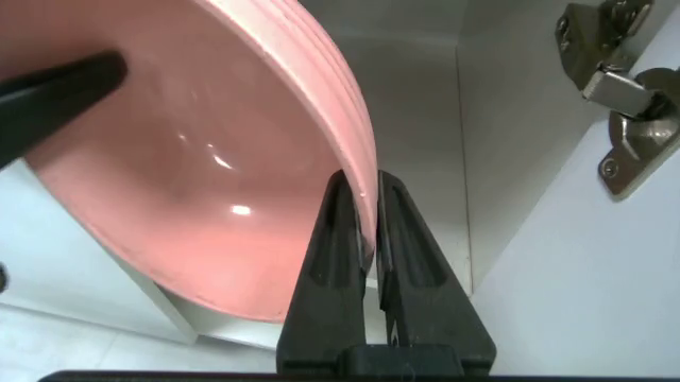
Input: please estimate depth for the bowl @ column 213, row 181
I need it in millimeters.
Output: 164 millimeters
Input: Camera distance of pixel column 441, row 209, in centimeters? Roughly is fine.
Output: 43 centimeters
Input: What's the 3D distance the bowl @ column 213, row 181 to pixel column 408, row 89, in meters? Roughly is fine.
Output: 0.51 meters
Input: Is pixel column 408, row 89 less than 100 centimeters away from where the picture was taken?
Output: yes
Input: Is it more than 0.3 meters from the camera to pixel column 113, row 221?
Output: no
